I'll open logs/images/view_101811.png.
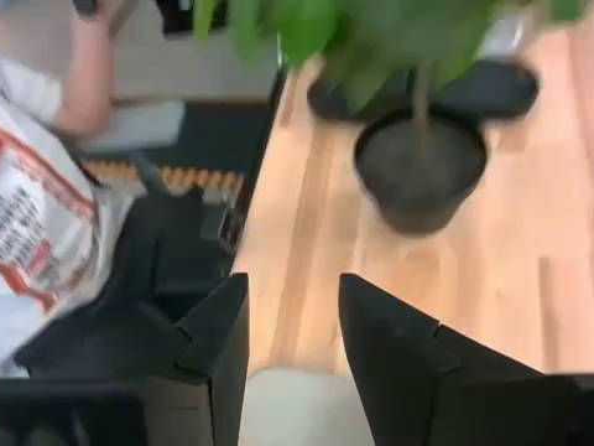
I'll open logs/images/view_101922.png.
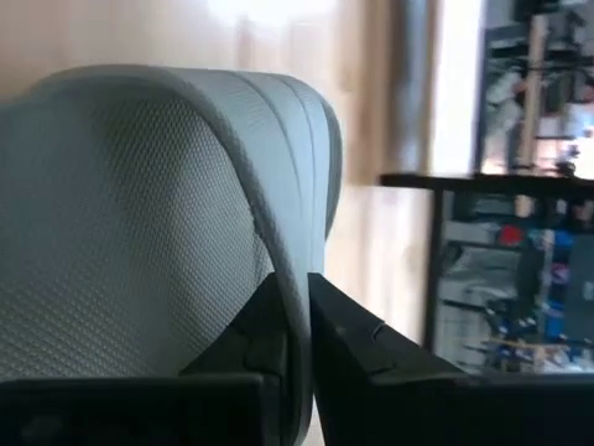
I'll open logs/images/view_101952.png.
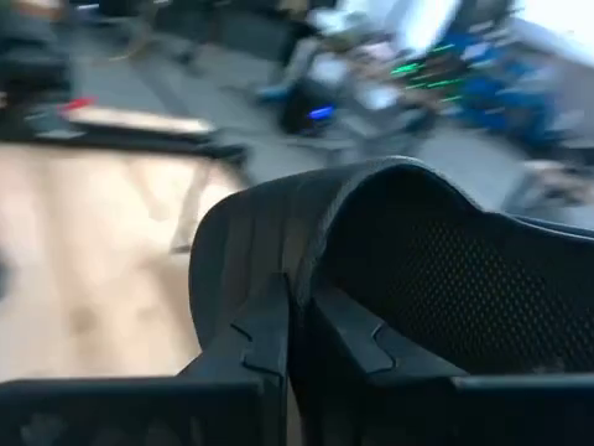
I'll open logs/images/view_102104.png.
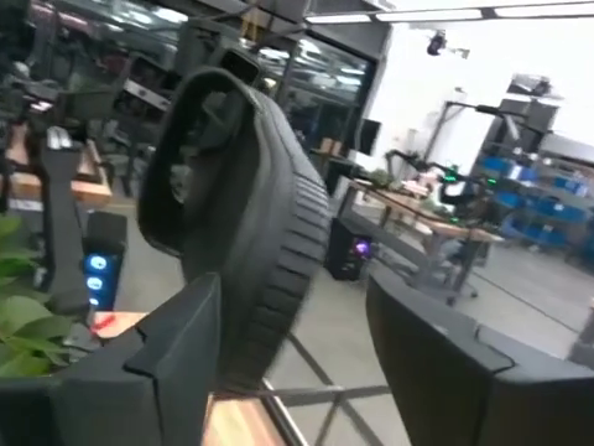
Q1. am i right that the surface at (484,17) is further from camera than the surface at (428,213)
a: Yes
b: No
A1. b

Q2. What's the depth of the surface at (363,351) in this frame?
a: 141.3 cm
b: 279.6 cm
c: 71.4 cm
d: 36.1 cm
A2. b

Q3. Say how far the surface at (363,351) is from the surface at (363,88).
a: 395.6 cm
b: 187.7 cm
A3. a

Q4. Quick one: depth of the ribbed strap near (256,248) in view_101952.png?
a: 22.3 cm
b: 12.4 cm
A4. b

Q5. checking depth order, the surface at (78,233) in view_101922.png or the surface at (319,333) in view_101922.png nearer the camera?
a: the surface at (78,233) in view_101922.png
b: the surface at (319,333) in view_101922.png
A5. b

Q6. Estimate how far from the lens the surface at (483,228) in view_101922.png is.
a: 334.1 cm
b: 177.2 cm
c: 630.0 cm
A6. a

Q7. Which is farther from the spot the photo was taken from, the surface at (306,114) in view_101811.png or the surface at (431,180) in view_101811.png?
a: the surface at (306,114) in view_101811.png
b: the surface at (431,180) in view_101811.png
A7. a

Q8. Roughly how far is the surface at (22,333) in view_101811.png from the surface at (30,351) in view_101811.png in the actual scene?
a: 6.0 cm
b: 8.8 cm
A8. a

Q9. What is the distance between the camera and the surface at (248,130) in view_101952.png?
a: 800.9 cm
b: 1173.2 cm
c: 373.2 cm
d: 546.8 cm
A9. c

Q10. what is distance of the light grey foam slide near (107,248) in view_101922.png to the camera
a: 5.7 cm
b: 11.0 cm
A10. b

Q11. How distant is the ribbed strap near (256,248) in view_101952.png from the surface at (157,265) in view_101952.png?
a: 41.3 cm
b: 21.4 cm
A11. a

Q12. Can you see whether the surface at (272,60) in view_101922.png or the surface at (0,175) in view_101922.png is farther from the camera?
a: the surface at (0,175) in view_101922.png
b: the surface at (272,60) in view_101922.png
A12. b

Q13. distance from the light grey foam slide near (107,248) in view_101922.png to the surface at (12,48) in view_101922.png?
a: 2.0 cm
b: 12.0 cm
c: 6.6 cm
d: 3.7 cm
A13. c

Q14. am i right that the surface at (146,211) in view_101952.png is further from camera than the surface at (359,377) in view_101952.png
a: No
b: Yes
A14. b

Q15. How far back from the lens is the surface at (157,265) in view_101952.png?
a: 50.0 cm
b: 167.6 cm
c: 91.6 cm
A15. a

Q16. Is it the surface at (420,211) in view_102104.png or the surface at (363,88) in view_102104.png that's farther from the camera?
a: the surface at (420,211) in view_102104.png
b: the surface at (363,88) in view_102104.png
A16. b

